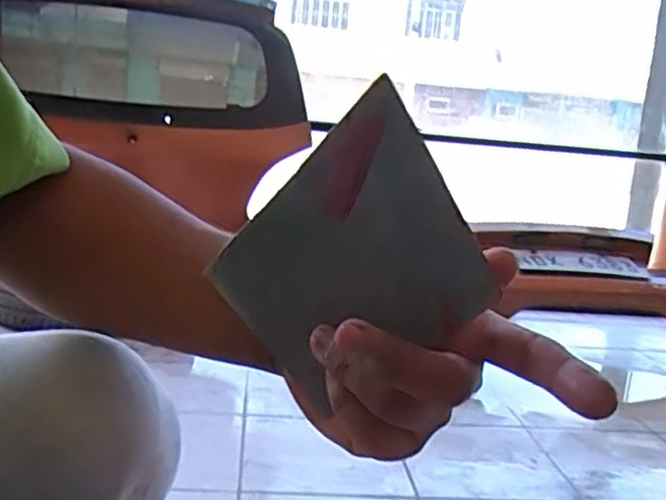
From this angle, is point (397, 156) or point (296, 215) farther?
point (296, 215)

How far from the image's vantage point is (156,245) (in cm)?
38.3

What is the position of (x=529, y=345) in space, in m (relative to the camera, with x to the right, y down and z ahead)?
(0.079, 0.039, 0.276)

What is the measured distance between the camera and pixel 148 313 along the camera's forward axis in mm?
393

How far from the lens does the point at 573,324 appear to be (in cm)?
258.4

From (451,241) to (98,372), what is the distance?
9.33 inches

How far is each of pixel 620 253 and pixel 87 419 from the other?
81.60 inches

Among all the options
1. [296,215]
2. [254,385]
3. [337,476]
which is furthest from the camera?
[254,385]

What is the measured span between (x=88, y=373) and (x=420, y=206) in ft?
0.772

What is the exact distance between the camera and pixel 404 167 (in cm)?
27.5

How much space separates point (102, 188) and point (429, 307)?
0.216 meters

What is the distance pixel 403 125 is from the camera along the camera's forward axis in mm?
270

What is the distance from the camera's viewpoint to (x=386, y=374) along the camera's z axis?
0.262 meters

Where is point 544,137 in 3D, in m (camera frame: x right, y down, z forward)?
(0.838, -0.444, 2.700)

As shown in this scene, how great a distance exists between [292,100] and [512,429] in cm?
137.7

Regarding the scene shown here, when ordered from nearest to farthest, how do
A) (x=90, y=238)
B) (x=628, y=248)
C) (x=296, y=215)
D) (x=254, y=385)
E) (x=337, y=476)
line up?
(x=296, y=215), (x=90, y=238), (x=337, y=476), (x=254, y=385), (x=628, y=248)

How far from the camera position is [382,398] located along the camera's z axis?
0.278 meters

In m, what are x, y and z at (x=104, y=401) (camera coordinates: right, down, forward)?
(-0.128, 0.085, 0.382)

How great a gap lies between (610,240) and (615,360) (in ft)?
1.281

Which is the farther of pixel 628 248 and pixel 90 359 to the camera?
pixel 628 248

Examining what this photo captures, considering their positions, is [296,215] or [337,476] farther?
[337,476]

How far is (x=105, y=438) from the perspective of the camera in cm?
36.5

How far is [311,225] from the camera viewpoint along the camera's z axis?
12.04 inches
